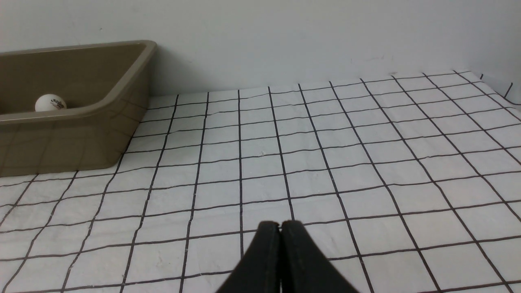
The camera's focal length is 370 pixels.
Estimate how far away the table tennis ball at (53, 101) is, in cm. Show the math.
True size: about 3.8 cm
Opposite edges: (35, 103), (63, 100)
Apparent size = sqrt((63 - 35)^2 + (103 - 100)^2) = 28 px
Distance = focal length * true size / apparent size = 370 * 3.8 / 28 = 50.2 cm
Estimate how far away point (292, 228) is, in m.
0.108
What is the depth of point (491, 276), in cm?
27.3
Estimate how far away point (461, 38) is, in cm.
54.9
